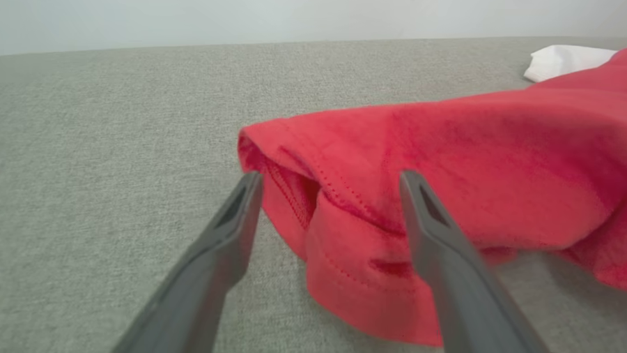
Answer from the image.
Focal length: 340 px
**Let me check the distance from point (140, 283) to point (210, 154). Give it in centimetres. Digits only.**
7.9

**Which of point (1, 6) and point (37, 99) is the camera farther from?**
point (1, 6)

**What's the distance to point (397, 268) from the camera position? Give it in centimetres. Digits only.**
11.1

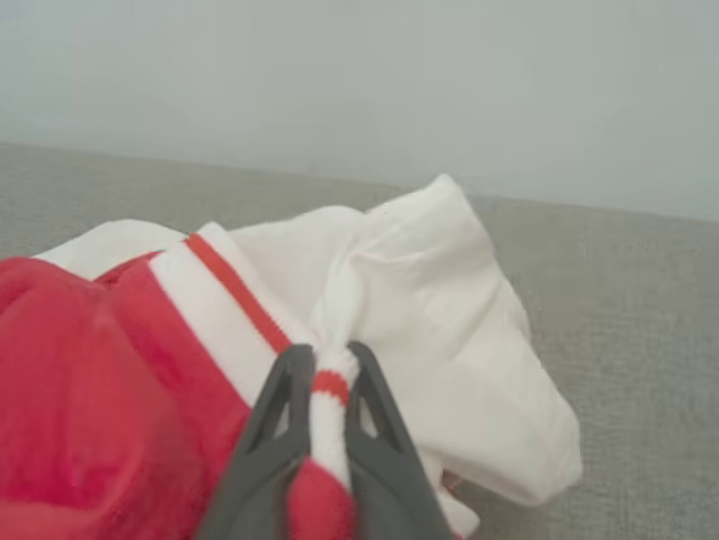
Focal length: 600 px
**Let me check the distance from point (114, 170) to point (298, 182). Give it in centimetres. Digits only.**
13.0

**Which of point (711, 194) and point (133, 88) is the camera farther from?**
point (133, 88)

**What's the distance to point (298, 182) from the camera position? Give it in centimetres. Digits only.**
39.4

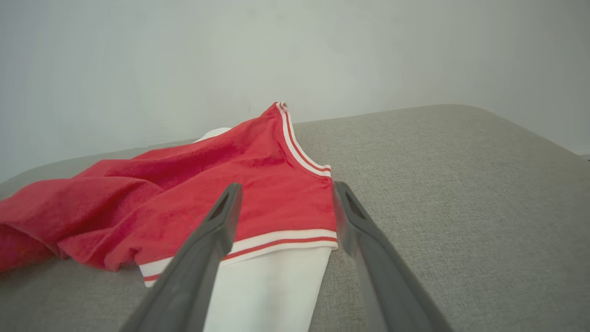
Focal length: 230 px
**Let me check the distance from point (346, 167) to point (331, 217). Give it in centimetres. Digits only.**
9.0

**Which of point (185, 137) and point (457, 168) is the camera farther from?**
point (185, 137)

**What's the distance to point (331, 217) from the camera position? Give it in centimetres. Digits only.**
20.7

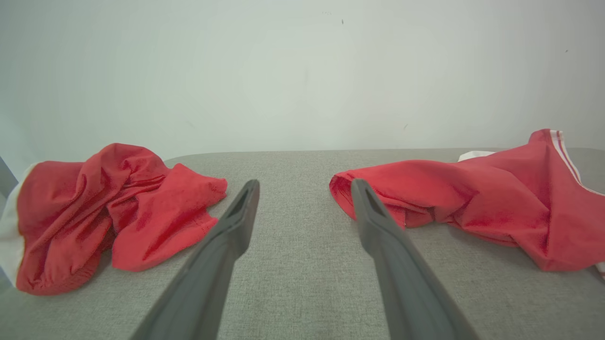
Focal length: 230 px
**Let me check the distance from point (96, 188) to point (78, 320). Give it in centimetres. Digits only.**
12.5

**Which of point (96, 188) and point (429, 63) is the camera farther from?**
point (429, 63)

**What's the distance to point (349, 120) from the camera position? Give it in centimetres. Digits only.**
62.9

